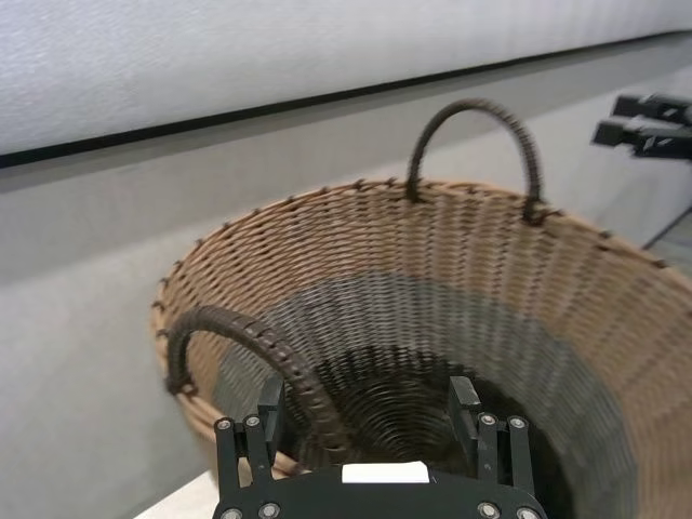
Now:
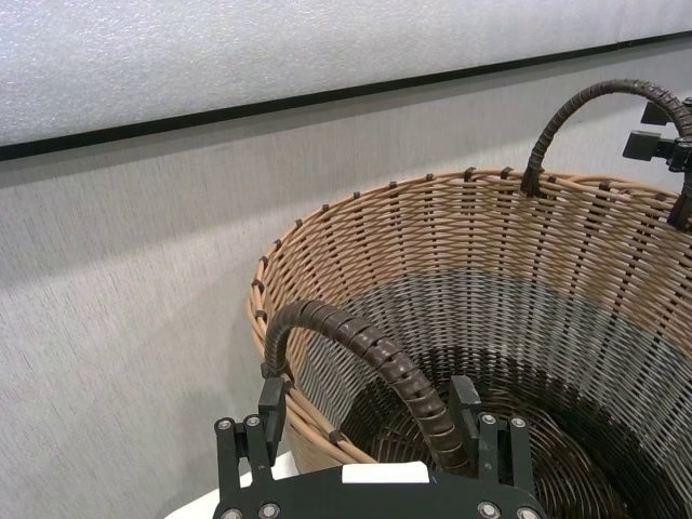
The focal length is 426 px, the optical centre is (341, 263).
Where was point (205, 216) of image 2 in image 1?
[117, 236]
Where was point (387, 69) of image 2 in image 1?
[291, 89]
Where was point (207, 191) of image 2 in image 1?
[116, 212]
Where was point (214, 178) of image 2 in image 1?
[123, 199]
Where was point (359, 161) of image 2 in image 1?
[272, 176]
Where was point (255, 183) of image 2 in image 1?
[167, 201]
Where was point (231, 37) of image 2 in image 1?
[127, 63]
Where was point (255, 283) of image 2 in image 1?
[156, 305]
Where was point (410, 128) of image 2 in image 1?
[321, 142]
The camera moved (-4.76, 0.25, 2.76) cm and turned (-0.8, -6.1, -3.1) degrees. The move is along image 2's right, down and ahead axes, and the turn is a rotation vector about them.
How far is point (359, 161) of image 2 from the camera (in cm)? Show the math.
Match in image 1: (272, 176)
Lens distortion: small
With the camera's turn undone = (272, 176) rotated by (0.8, 6.1, 3.1) degrees = (323, 168)
Parallax in x = 323 - 359 = -36 px
Pixels from centre = 323 - 341 = -18 px
Depth = (focal length * move right - pixels from centre * move ahead) / parallax = (426 * (-4.76) - (-18) * 2.76) / (-36) = (-2027.76 - (-49.68)) / (-36) = -1978.08 / (-36) = 54.9 cm
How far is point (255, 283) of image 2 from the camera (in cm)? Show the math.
Match in image 1: (156, 305)
Lens distortion: small
With the camera's turn undone = (156, 305) rotated by (0.8, 6.1, 3.1) degrees = (206, 289)
Parallax in x = 206 - 255 = -49 px
Pixels from centre = 206 - 341 = -135 px
Depth = (focal length * move right - pixels from centre * move ahead) / parallax = (426 * (-4.76) - (-135) * 2.76) / (-49) = (-2027.76 - (-372.6)) / (-49) = -1655.16 / (-49) = 33.8 cm
